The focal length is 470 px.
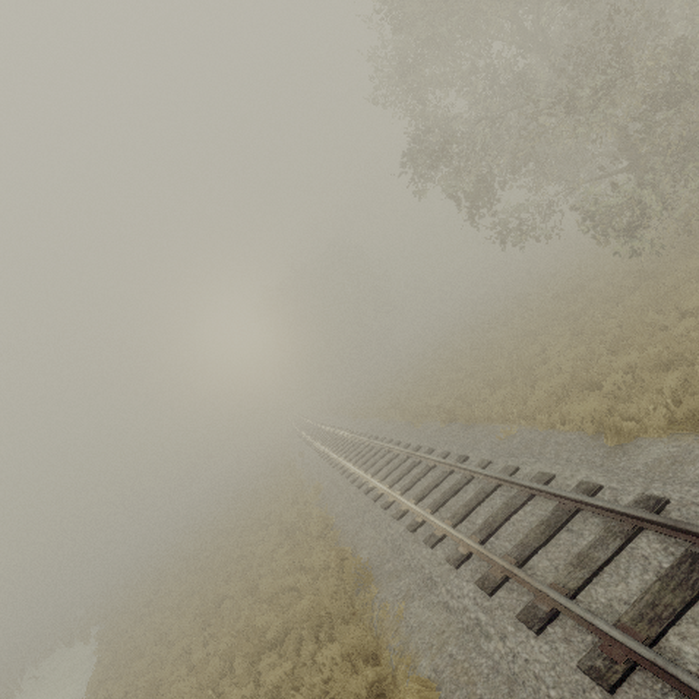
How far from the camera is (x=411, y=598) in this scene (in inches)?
340

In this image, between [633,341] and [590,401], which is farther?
[633,341]

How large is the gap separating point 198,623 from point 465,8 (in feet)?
80.2

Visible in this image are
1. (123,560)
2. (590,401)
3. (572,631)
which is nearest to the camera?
(572,631)

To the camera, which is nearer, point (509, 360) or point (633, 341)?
point (633, 341)

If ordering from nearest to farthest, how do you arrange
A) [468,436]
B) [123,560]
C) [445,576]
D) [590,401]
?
[445,576], [590,401], [468,436], [123,560]

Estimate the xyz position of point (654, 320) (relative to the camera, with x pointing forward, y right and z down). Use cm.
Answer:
(1315, 820, -75)

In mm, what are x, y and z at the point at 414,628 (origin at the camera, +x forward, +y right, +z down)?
(7815, 1058, 4651)

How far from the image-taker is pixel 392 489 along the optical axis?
14.2m

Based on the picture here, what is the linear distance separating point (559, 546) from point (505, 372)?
1238 cm

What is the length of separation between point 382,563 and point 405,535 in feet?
2.68

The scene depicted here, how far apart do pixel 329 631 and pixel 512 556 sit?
16.2 feet

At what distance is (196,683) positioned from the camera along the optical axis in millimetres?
11354

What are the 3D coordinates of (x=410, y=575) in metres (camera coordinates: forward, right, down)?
(9.39, 1.18, 4.53)

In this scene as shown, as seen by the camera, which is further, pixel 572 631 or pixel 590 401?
pixel 590 401

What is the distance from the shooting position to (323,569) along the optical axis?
13557 mm

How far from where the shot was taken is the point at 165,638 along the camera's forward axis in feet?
54.8

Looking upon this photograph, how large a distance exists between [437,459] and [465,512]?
10.9ft

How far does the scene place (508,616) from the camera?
6451 mm

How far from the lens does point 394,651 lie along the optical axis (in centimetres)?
792

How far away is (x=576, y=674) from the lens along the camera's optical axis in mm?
5058

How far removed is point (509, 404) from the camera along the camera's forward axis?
1461 cm
